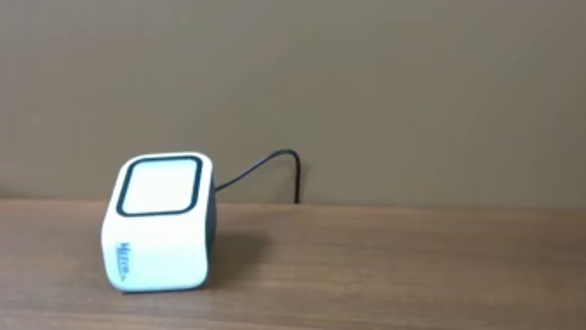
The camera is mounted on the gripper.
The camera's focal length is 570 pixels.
- What's the distance between the surface at 134,256 and the surface at 320,42, in m?
= 0.278
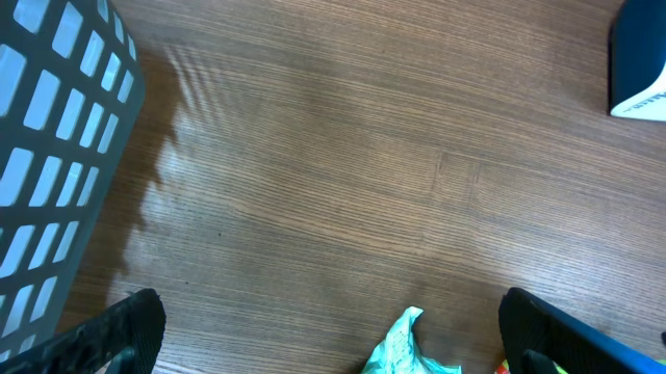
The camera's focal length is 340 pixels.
- What's the distance between the surface at 350,228 and the surface at 538,109, in m?
= 0.211
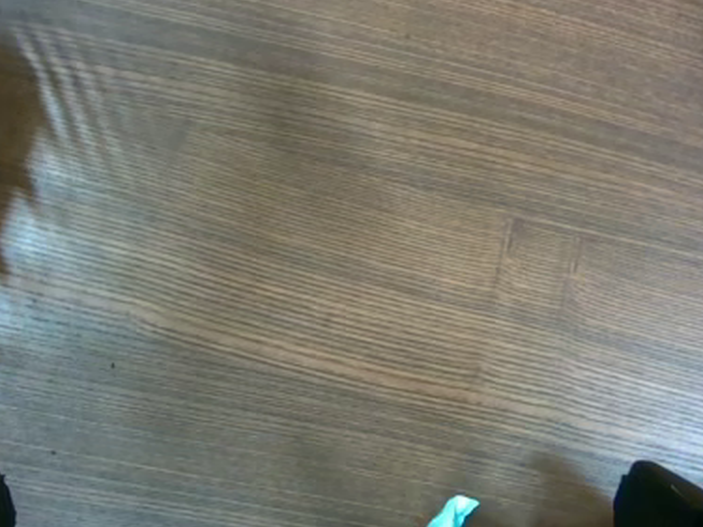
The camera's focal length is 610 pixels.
- What's the distance between the surface at 245,398 and the surface at 442,113, in m?
= 0.168
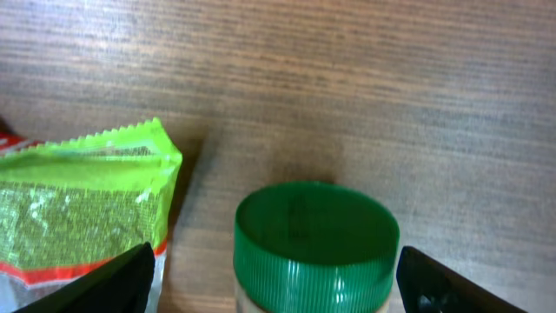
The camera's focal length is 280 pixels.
- What's the distance between the surface at 102,194 and the surface at 215,220, in m?
= 0.059
